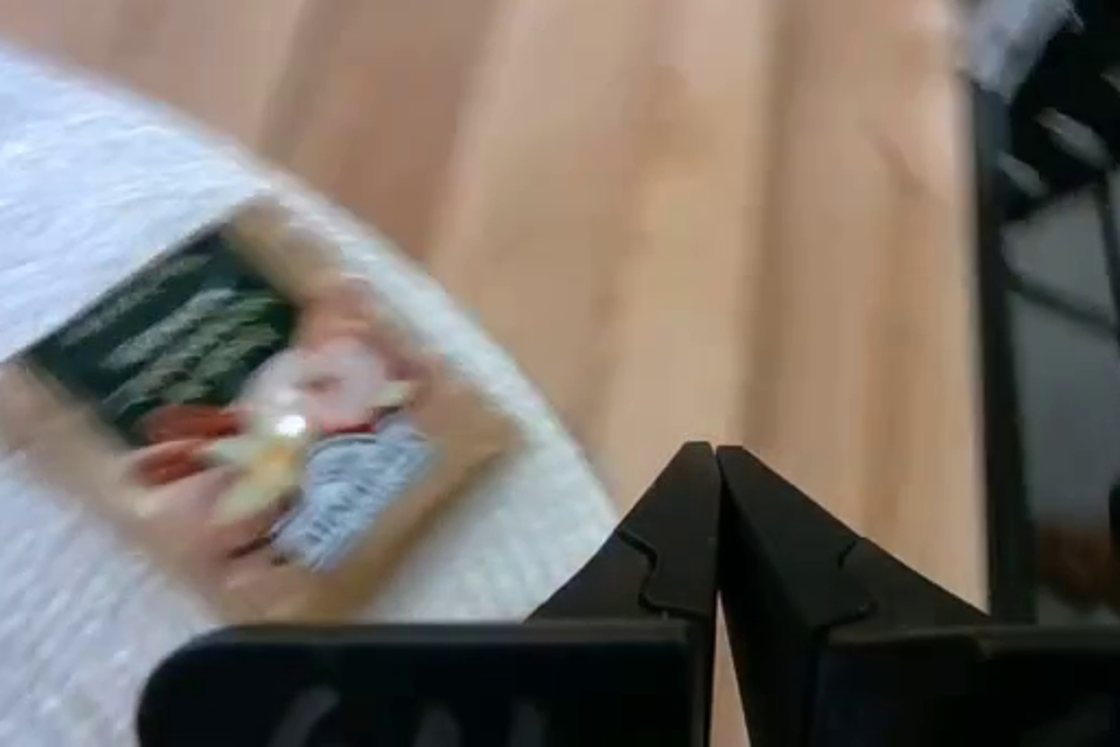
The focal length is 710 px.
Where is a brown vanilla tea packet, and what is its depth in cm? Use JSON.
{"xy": [273, 433], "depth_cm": 14.9}
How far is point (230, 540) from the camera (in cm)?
14.0
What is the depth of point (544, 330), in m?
0.19
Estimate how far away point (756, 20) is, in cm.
26.5
